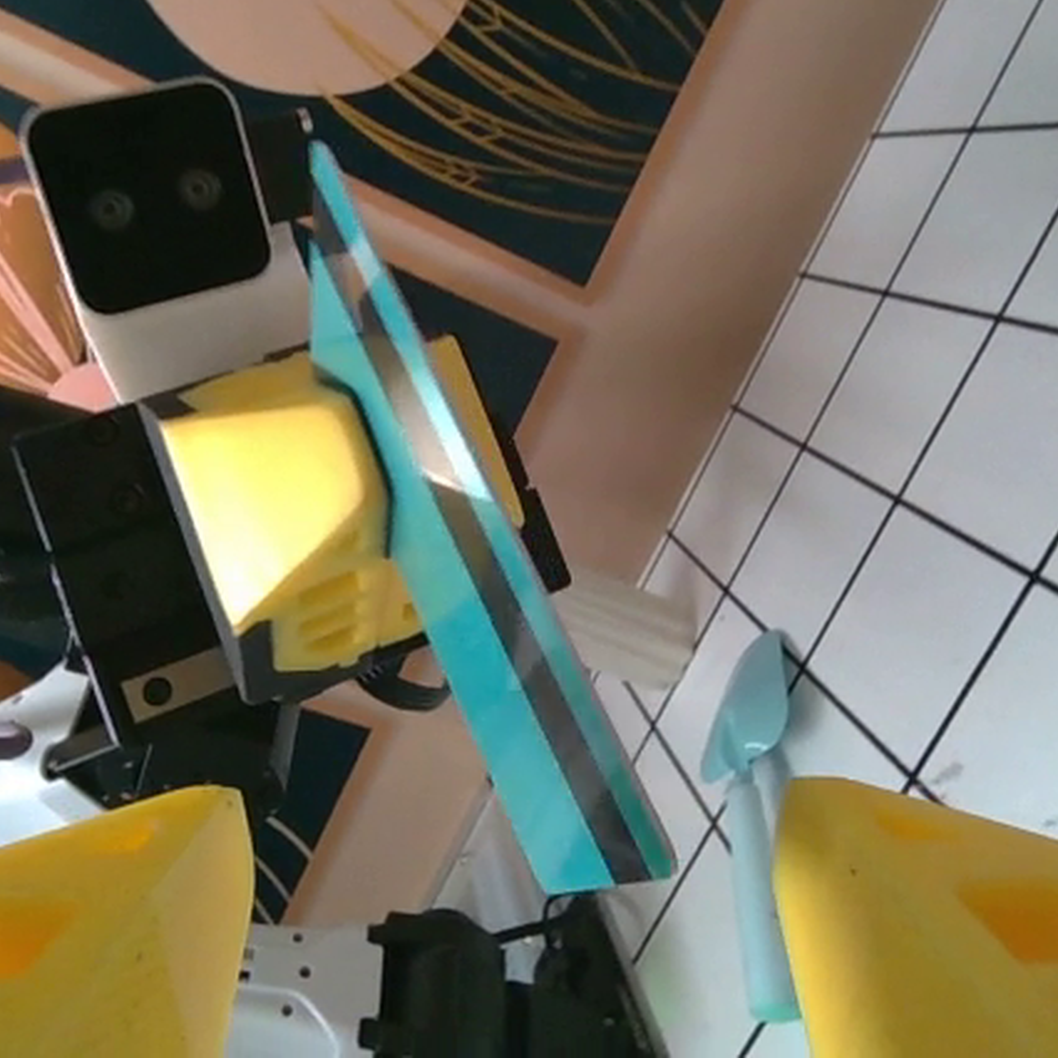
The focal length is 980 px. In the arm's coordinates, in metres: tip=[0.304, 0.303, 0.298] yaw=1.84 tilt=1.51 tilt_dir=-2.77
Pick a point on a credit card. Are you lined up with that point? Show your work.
Credit card: at (492, 637)
Where the gripper would land if lowered straight down: right of the picture
Gap right in the picture: about 0.008 m, after correcting for the viewing angle (in raw pixels, the point is left of the landing spot)
Gap up in the picture: about 0.015 m
Picture right, in the arm's axes = (cos(yaw), sin(yaw)) = (cos(1.84), sin(1.84)) = (-0.266, 0.964)
Picture up, in the arm's axes = (-sin(yaw), cos(yaw)) = (-0.964, -0.266)
Move = gap right * picture right + gap up * picture up = 0.008 * (-0.266, 0.964) + 0.015 * (-0.964, -0.266) = (-0.017, 0.004) m
Target = tip + move = (0.304, 0.303) + (-0.017, 0.004) = (0.287, 0.307) m
Length of the move = sqrt((-0.017)^2 + 0.004^2) = 0.017 m
Lined up (within 0.02 m)? 0.017 < 0.02, so yes
